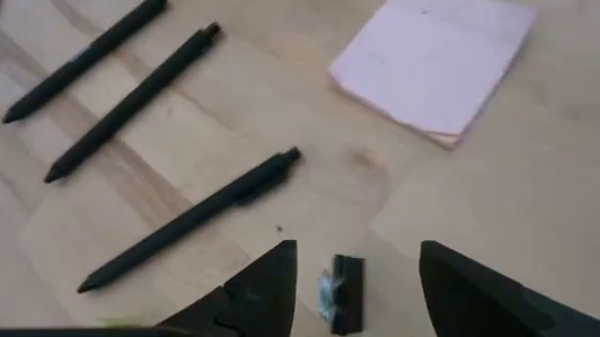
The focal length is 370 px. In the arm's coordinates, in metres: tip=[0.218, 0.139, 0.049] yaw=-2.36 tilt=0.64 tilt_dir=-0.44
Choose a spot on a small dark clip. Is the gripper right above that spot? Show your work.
Small dark clip: pixel (345, 292)
Going straight down, the gripper lands at: (381, 263)
Error right in the picture ≈ -0.016 m
Error up in the picture ≈ -0.013 m
Picture right, in the arm's axes = (cos(yaw), sin(yaw)) = (cos(-2.36), sin(-2.36)) = (-0.710, -0.704)
Picture up, in the arm's axes = (-sin(yaw), cos(yaw)) = (0.704, -0.710)
Move = error right * picture right + error up * picture up = -0.016 * (-0.710, -0.704) + (-0.013) * (0.704, -0.710) = (0.002, 0.020) m
New position = tip + move = (0.218, 0.139) + (0.002, 0.020) = (0.220, 0.159) m
Length of the move = sqrt(0.002^2 + 0.020^2) = 0.02010 m
Lined up (within 0.02 m)? 0.02010 >= 0.02, so no
